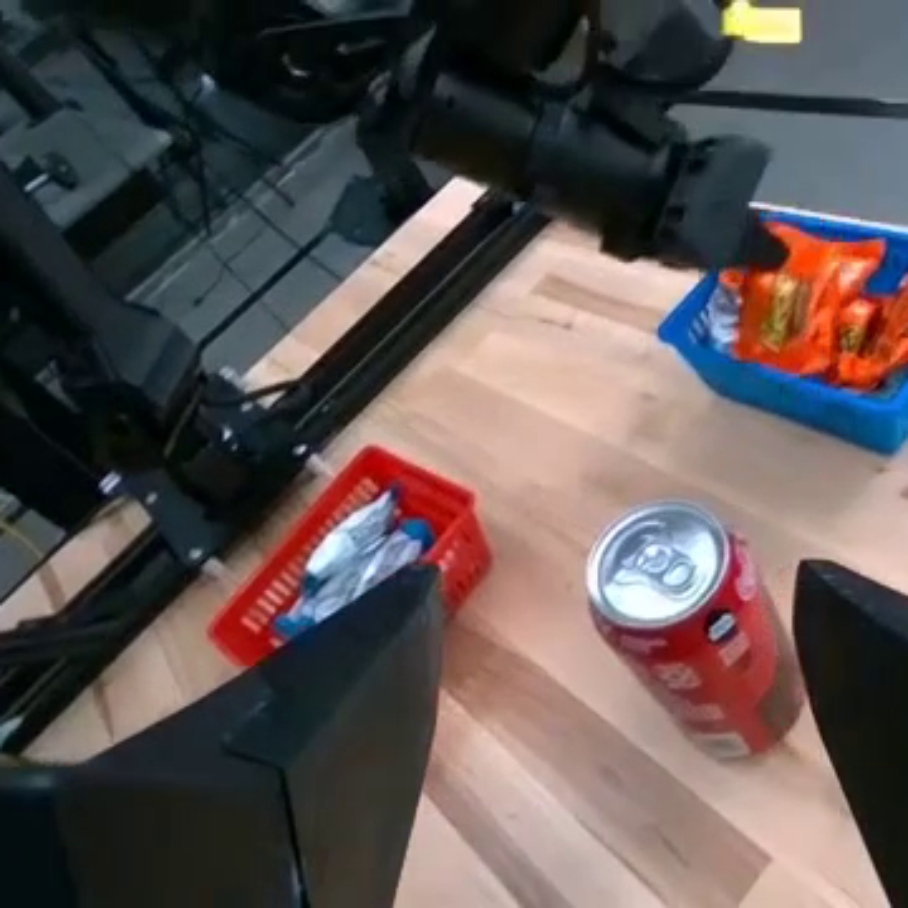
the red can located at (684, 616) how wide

approx. 5.7 cm

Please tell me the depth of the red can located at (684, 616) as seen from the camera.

approx. 28.4 cm

